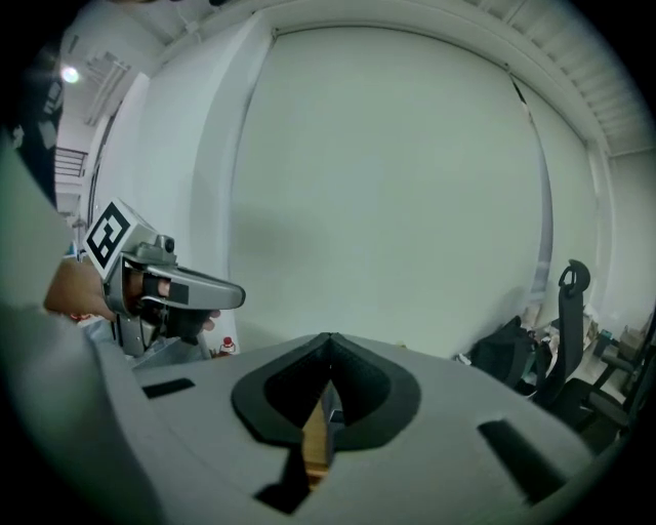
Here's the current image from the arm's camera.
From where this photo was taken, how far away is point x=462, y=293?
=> Approx. 56.2 cm.
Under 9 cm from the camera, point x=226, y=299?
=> No.
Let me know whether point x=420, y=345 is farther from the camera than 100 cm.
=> No.
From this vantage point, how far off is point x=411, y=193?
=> Approx. 52.4 cm.
